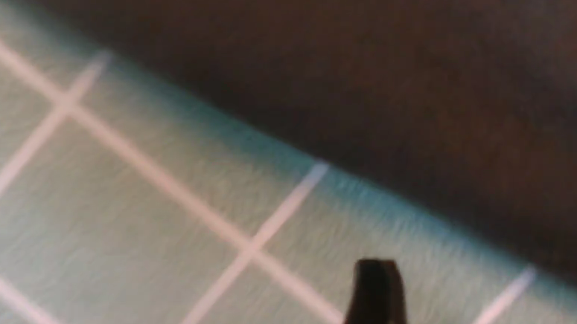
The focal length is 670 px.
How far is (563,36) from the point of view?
0.467ft

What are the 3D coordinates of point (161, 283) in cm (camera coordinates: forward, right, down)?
(15.3, -2.8, 2.7)

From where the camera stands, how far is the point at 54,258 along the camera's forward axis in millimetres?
153

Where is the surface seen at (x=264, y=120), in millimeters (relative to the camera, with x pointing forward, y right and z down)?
(148, -5, -9)

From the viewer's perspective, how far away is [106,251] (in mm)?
152

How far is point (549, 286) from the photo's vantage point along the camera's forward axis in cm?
15.1

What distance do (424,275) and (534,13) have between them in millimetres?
62

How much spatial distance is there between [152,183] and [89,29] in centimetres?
3.6

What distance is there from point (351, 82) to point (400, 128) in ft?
0.049

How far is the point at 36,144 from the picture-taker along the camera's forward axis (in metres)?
0.150

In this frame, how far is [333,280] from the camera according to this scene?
15.3 cm

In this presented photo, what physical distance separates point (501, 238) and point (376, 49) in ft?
0.167

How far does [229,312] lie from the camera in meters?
0.154

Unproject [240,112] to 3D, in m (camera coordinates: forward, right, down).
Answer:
(0.147, -0.011, -0.011)

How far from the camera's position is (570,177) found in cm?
14.7

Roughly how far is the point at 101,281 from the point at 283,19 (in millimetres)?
70

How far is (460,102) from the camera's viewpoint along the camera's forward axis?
0.145m

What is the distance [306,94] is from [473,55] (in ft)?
0.122
